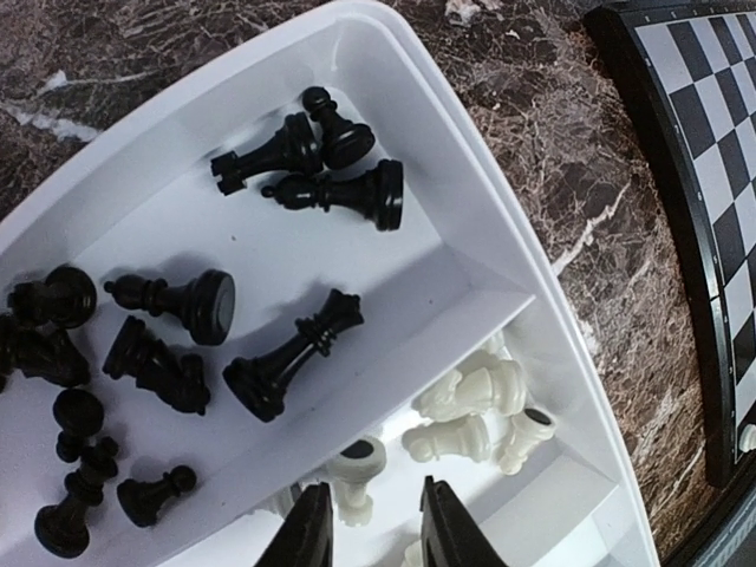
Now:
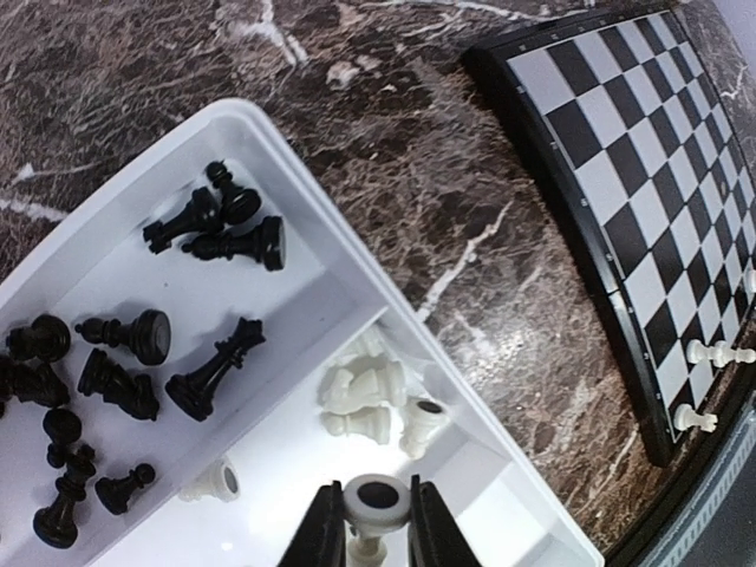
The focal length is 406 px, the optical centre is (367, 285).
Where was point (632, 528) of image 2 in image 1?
[677, 547]
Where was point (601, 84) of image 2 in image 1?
[714, 74]
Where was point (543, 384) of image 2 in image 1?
[636, 391]
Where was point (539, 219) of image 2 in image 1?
[652, 207]
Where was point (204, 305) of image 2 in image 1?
[282, 264]
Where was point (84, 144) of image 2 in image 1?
[136, 50]
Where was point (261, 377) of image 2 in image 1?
[348, 364]
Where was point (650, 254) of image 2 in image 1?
[746, 262]
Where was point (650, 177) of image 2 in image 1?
[751, 181]
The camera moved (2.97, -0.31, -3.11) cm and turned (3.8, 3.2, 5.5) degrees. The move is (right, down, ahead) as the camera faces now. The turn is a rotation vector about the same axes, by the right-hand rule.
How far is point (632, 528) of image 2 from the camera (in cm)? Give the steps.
Same point in image 1: (677, 547)
Lens distortion: too large to triangulate
Estimated depth ≈ 21.1 cm
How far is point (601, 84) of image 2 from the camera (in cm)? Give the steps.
Same point in image 1: (714, 74)
Lens distortion: too large to triangulate
Estimated depth ≈ 19.0 cm
